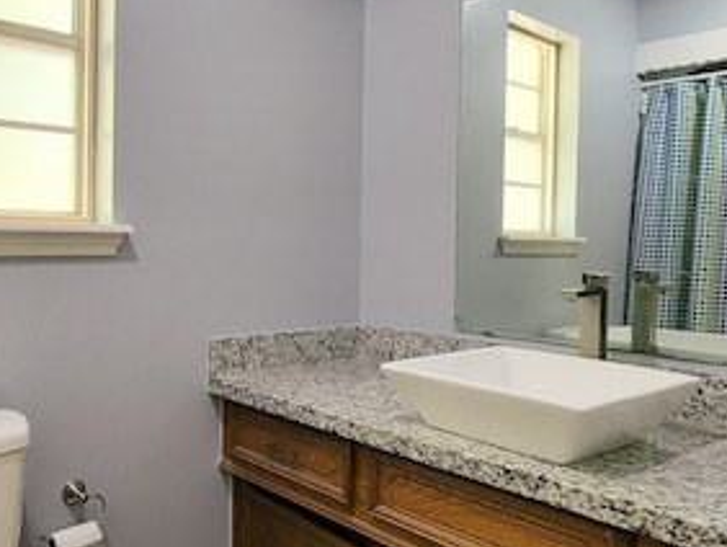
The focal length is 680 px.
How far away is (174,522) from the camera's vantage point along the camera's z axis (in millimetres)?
1797

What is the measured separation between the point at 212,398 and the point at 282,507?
1.12ft

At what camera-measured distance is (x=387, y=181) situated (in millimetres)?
2185

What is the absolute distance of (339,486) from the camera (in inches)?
62.2

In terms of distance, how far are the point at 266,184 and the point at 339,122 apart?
1.18ft

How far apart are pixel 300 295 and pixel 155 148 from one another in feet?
2.11

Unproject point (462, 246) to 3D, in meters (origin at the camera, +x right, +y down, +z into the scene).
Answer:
(0.25, -0.08, 2.02)

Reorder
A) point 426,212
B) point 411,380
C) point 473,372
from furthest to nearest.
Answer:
point 426,212
point 473,372
point 411,380

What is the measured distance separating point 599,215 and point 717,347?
39 centimetres

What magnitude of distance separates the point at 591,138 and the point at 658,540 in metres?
1.03

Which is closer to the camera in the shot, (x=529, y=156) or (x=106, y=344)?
(x=106, y=344)

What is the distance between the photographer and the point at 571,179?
187 centimetres

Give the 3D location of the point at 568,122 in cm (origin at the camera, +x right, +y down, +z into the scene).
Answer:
(50, -39, 187)

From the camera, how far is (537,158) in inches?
75.4

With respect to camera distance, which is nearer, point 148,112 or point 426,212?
point 148,112

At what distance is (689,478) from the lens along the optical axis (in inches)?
49.3

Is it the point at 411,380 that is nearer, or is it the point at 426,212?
the point at 411,380

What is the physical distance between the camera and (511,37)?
1.92m

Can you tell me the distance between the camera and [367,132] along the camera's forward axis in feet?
7.30

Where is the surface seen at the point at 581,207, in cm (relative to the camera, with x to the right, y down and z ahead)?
(52, -17, 185)

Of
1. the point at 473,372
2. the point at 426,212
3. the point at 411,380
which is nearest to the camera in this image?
the point at 411,380

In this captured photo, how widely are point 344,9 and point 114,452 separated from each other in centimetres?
148

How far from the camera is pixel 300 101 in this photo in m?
2.03
